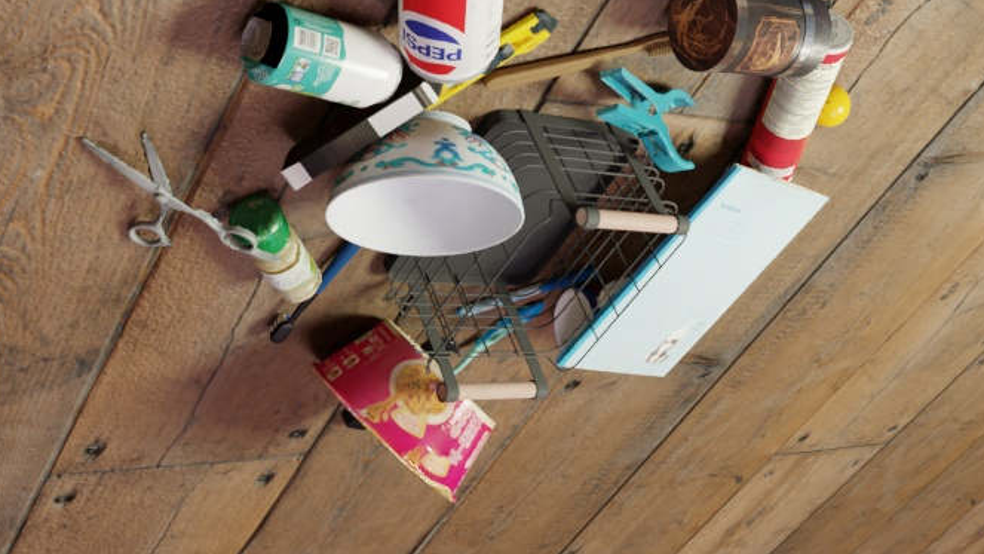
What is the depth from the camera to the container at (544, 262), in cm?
114.7
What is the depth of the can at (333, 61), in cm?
92.4
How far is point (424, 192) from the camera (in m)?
0.979
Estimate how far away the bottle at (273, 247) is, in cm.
107.1
